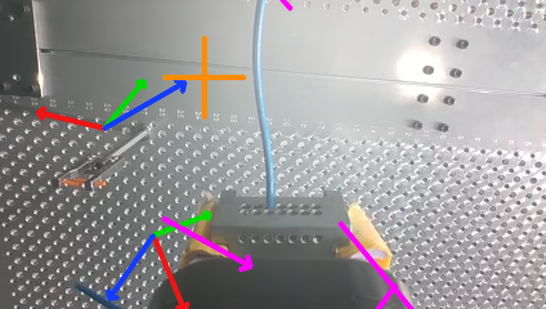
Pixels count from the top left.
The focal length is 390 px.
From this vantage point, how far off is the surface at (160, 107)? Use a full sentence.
Relative to the camera, the surface at (160, 107) sits at a depth of 43.2 cm.

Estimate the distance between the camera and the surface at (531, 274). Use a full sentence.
The surface at (531, 274) has a depth from the camera of 50.5 cm.

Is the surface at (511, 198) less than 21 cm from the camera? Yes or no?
no

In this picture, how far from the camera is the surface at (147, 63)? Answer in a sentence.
The camera's distance to the surface at (147, 63) comes out to 41.8 cm.

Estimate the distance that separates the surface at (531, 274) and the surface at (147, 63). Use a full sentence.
Taking depth into account, the surface at (531, 274) and the surface at (147, 63) are 54.0 cm apart.

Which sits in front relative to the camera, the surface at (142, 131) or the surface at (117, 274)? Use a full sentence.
Of the surface at (142, 131) and the surface at (117, 274), the one in front from the camera's view is the surface at (142, 131).

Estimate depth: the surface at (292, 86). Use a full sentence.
The surface at (292, 86) lies at roughly 42.6 cm from the camera.

